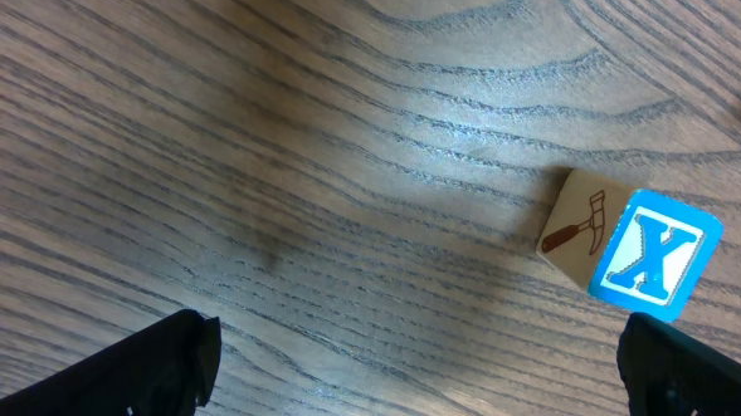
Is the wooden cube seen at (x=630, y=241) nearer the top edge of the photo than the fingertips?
yep
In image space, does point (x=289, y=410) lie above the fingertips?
nope
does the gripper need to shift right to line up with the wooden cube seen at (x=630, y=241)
yep
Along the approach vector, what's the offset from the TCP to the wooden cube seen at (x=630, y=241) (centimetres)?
approximately 1.8 centimetres
